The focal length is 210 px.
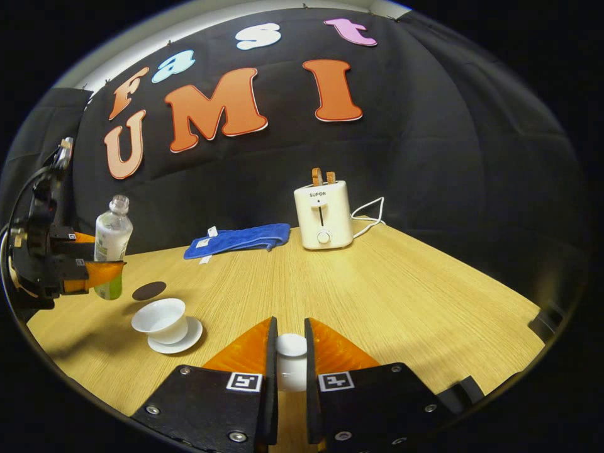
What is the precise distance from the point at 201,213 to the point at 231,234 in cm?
17.2

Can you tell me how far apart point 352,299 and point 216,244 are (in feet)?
1.745

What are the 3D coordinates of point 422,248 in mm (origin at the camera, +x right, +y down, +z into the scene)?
(282, 56, 409)

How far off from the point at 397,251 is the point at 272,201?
1.636 feet

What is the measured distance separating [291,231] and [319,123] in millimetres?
476

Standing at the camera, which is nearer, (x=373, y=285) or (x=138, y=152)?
(x=373, y=285)

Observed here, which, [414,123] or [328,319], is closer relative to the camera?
[328,319]

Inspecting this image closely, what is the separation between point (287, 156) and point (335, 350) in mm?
703

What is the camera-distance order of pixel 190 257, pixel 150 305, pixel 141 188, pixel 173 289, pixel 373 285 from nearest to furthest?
pixel 150 305, pixel 373 285, pixel 173 289, pixel 190 257, pixel 141 188

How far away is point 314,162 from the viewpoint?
707 millimetres

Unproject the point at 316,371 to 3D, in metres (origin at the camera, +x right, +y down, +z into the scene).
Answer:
(0.009, 0.083, 0.077)

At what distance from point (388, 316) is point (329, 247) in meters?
0.298

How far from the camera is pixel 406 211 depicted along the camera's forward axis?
74.5cm

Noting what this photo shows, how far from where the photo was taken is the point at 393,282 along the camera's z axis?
1.009 feet

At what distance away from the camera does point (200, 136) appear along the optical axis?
2.060 feet

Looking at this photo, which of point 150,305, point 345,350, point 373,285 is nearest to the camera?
point 345,350

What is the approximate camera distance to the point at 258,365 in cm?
8.1

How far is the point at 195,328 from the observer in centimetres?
21.8

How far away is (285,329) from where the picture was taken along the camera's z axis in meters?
0.234

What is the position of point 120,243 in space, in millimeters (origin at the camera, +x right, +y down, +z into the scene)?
(-286, 28, 222)

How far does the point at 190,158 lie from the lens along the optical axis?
659mm

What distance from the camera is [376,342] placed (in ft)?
0.605

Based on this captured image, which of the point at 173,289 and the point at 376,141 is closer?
the point at 173,289
